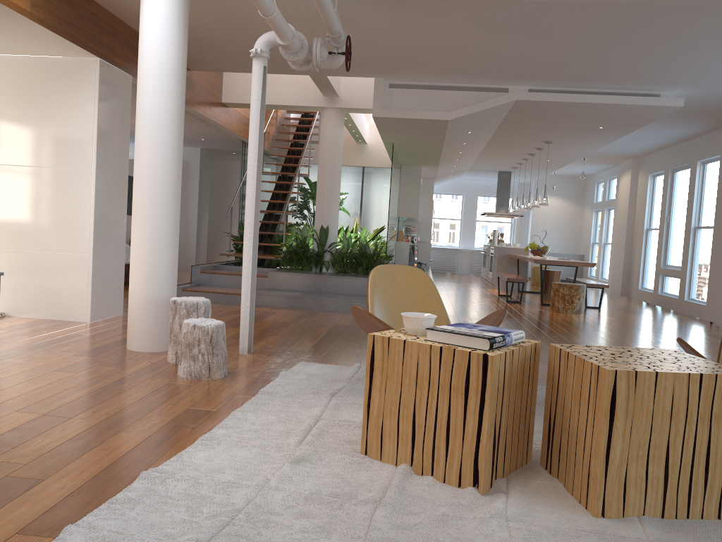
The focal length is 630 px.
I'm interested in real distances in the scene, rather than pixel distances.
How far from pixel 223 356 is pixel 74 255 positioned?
2.44 m

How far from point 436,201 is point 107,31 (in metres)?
12.5

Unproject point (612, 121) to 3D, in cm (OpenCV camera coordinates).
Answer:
(316, -188, 786)

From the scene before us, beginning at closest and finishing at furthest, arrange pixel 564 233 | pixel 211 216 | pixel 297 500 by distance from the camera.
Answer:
1. pixel 297 500
2. pixel 211 216
3. pixel 564 233

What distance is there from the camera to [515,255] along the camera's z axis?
37.6ft

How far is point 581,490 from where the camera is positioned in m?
2.25

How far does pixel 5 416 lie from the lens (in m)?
2.82

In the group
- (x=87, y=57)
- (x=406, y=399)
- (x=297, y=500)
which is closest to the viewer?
(x=297, y=500)

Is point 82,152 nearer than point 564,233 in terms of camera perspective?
Yes

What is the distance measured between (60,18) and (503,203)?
1096 centimetres

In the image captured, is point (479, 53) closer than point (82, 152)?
No

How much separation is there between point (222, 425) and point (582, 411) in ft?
5.16

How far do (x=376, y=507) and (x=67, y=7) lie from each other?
14.9ft

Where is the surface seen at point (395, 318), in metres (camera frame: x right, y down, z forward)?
(0.21, 0.29, 3.84)

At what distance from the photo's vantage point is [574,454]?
91.2 inches

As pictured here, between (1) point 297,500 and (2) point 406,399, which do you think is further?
(2) point 406,399

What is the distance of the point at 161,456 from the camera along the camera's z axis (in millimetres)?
2465

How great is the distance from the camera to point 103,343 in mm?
4600

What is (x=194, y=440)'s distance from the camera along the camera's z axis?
8.77ft

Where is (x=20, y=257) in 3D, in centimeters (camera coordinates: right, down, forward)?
(-300, -12, 550)

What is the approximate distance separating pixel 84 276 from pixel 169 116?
1.92m

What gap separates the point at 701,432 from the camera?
2.16 metres

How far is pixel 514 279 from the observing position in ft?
31.2
